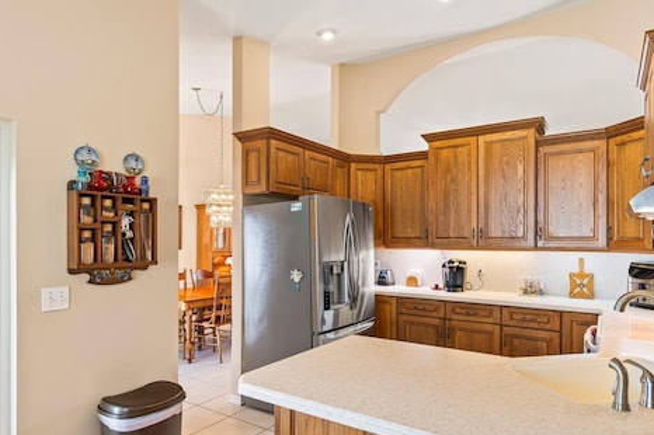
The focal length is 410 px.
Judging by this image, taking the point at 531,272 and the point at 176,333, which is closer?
the point at 176,333

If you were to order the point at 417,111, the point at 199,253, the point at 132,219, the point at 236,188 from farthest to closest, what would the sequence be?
the point at 199,253, the point at 417,111, the point at 236,188, the point at 132,219

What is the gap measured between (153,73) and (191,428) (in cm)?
255

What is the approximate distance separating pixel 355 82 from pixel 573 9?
6.81ft

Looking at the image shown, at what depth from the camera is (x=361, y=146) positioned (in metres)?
4.51

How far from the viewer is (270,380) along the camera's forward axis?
1.43 m

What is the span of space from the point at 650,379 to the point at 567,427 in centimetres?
34

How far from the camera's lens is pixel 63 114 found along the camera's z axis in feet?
7.43

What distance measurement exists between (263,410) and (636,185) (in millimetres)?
3411

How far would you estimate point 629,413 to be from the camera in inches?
43.5

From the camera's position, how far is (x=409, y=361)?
5.33ft

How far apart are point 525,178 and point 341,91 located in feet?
7.00

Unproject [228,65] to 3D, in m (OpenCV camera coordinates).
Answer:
(-1.03, -1.60, 4.49)

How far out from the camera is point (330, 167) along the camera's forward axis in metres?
4.10

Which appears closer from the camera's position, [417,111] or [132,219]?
[132,219]

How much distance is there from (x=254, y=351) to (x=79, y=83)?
229cm

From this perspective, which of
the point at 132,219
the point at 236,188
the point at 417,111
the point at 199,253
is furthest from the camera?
the point at 199,253

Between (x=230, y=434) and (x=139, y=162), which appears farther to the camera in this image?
(x=230, y=434)

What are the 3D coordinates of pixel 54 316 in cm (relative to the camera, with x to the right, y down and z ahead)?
(-140, 51, 218)

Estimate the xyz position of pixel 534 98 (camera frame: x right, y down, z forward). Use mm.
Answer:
(1997, -1136, 3928)

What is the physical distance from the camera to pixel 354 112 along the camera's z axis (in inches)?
179

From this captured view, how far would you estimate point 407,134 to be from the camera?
4.72m

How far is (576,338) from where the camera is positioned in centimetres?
304
